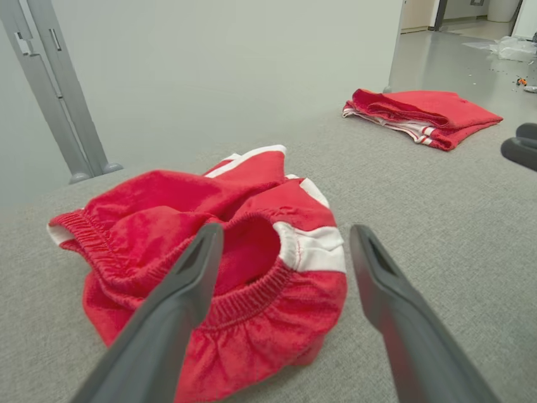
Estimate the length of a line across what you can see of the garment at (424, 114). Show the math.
True size ≈ 19.4 cm
Edges: (353, 95), (478, 129)
Apparent size = √((478 - 353)² + (129 - 95)²) = 130 px
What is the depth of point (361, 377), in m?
0.180
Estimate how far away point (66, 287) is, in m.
0.226
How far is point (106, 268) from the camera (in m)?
0.181
